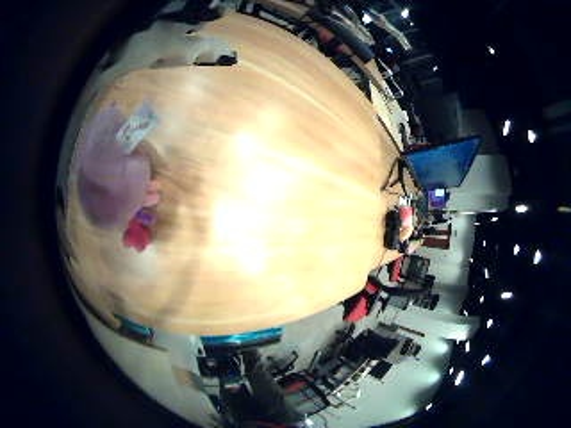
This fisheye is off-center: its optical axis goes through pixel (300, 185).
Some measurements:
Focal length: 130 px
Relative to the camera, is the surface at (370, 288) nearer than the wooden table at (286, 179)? No
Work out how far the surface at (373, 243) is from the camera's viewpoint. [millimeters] Roughly 403 millimeters
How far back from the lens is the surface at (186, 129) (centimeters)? Roughly 13.0 centimeters
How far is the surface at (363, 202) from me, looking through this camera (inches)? Roughly 14.1 inches
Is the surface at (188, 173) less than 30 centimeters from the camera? Yes
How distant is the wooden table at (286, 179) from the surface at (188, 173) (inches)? Roughly 5.6 inches
